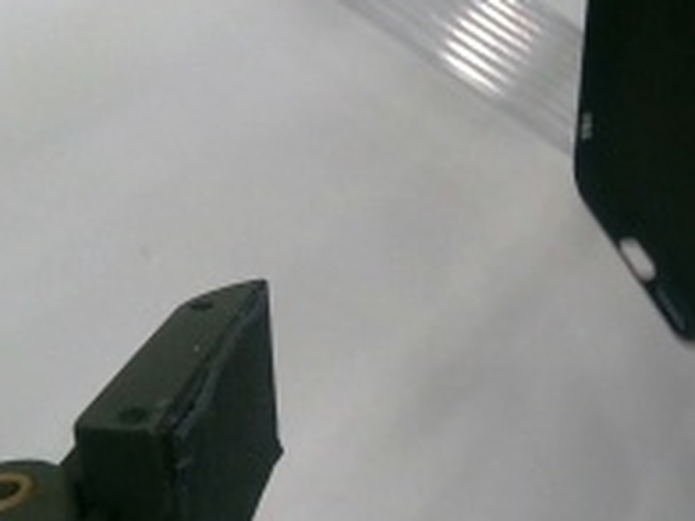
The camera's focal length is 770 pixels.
Measured from the camera, pixel [508, 444] is 24.8 centimetres away.
Comparing the case seen at [693, 115] and pixel [636, 334], the smaller distance from the camera belongs to the case seen at [693, 115].
Pixel [491, 5] appears at a camera distance of 39.7 centimetres.
From the lens, pixel [523, 349] is about 27.3 centimetres away.
Pixel [147, 391] appears at a camera distance of 7.8 centimetres.
The distance between the lens and pixel [306, 342] is 25.5 centimetres.
Along the camera's viewing axis, pixel [487, 8] is 39.5 centimetres out.
distance from pixel [487, 8] to the case seen at [693, 115] is roughly 23.3 centimetres
